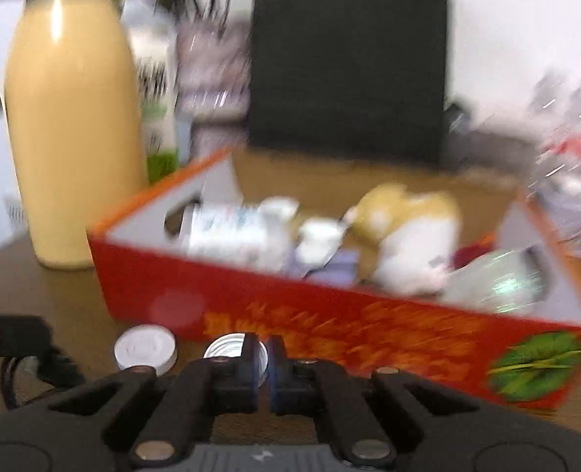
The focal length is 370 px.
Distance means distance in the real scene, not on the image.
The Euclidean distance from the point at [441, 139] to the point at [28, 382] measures 18.0 in.
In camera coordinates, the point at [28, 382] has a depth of 7.1 in.
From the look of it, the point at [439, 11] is 13.0 in from the camera.
